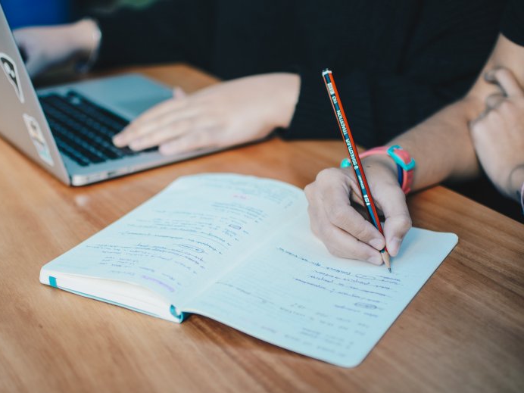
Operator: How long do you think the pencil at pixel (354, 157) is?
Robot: 0.152 m
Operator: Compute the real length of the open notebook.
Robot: 0.264 m
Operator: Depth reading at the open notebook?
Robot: 0.571 m
